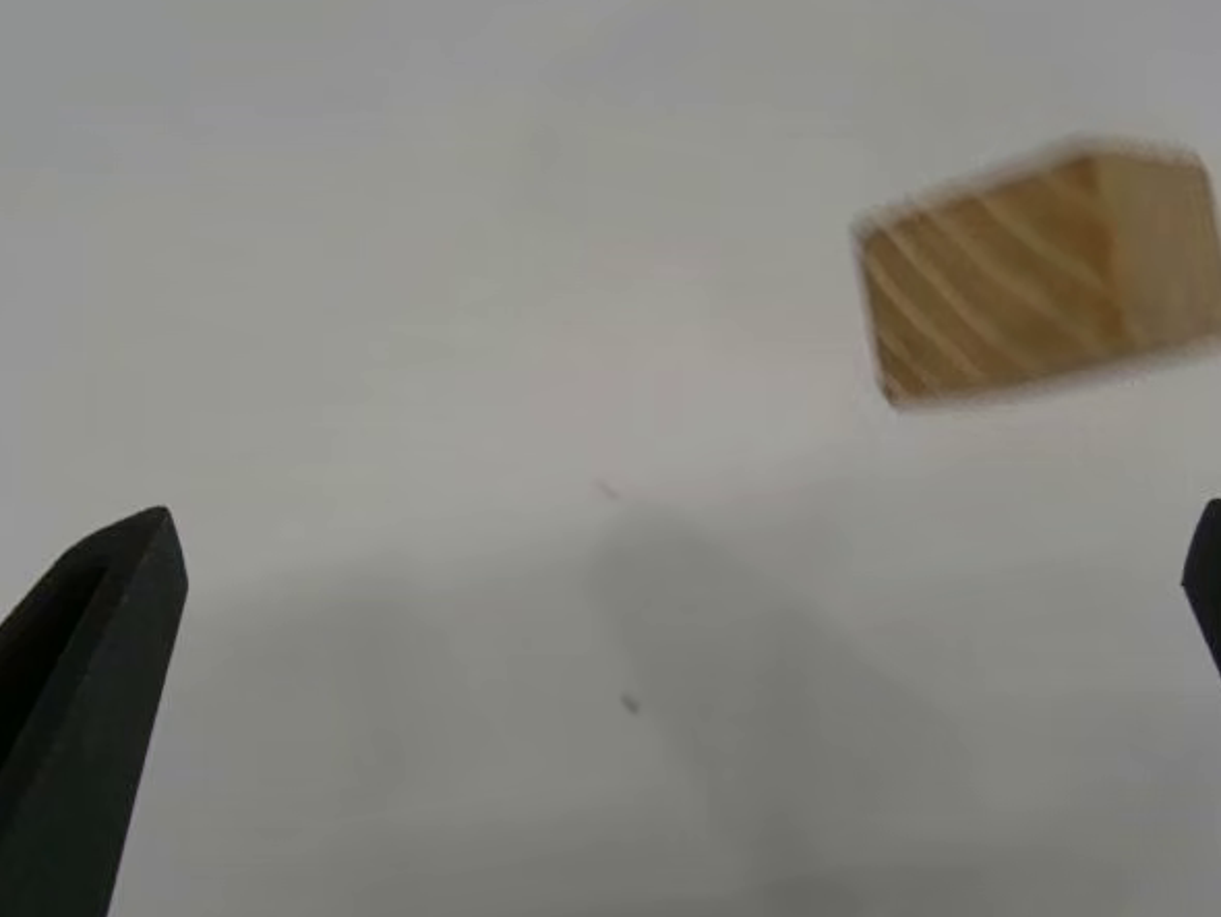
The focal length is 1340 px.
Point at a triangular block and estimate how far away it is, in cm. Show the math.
Position in the image: (1046, 272)
Endpoints: (1018, 166), (1069, 382)
Apparent size = sqrt((1069 - 1018)^2 + (382 - 166)^2) = 222 px
True size: about 2.7 cm
Depth = focal length * true size / apparent size = 1340 * 2.7 / 222 = 16.3 cm
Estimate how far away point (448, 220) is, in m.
0.183
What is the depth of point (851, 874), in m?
0.187
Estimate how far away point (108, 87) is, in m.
0.183
